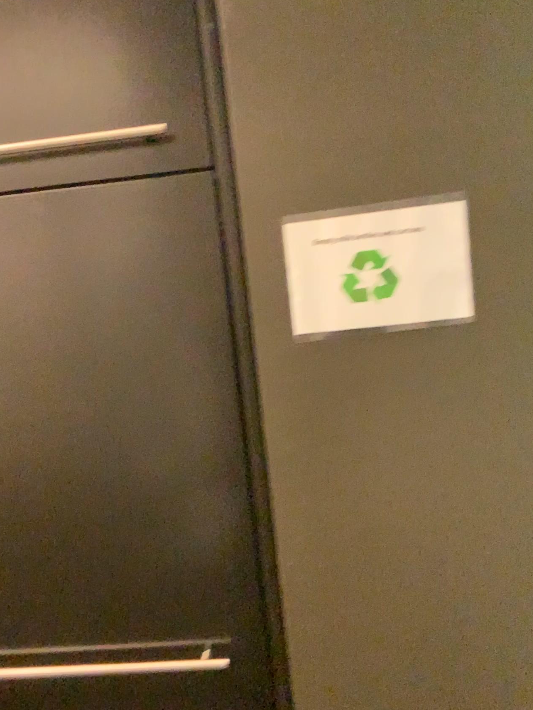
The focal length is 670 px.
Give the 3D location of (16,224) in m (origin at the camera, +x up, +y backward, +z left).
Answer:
(0.16, -0.83, 0.31)

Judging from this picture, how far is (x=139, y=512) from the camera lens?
858 mm

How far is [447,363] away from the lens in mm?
815

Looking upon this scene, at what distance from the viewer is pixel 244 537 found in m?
0.86

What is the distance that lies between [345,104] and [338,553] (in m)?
0.55

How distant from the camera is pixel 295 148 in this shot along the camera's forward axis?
0.80 metres

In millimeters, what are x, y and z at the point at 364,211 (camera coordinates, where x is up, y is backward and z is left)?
(169, -796, -115)

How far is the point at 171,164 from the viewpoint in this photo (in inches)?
32.0

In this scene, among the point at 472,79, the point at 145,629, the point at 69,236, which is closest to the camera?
the point at 472,79

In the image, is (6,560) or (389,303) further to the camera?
(6,560)

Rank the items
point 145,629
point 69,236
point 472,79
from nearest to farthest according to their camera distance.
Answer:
point 472,79 → point 69,236 → point 145,629

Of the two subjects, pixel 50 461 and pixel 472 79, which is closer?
pixel 472 79

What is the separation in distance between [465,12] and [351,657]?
79 cm

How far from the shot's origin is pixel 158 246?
0.82 meters

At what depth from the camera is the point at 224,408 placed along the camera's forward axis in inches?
33.0

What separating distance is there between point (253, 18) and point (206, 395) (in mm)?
449

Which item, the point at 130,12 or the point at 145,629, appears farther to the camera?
the point at 145,629

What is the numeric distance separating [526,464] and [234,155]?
1.69 feet

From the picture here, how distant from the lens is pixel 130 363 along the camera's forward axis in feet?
2.74

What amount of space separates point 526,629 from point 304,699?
30 centimetres

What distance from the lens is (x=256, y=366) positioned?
83 cm

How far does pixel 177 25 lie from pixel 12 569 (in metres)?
0.72

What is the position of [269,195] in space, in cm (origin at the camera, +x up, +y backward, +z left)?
(19, -81, 0)
